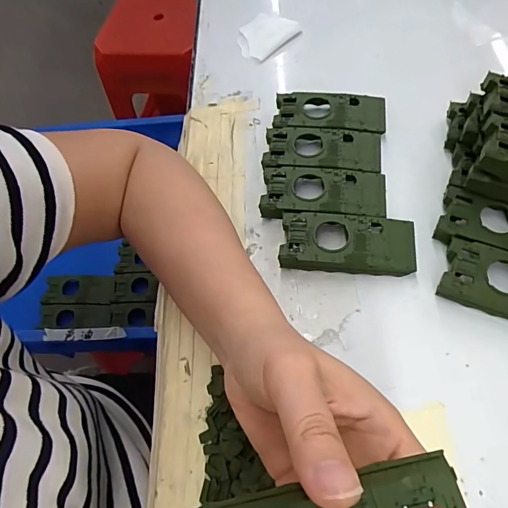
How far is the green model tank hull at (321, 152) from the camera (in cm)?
38.0
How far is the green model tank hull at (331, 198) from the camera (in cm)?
35.7
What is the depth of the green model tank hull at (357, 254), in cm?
33.1
